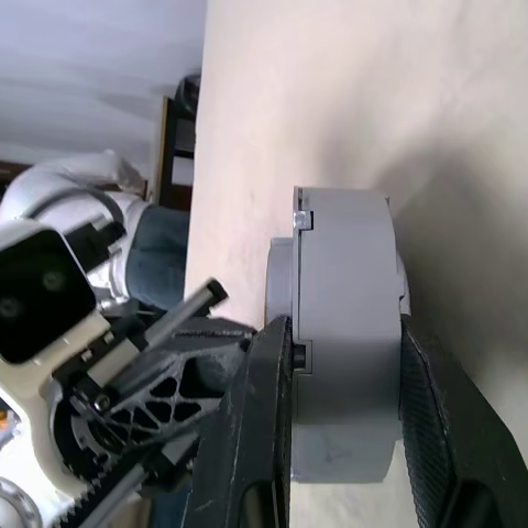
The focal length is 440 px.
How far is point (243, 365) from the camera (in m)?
0.078
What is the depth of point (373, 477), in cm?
10.0
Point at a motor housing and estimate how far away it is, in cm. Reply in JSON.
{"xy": [344, 331], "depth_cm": 8.7}
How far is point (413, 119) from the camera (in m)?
0.144
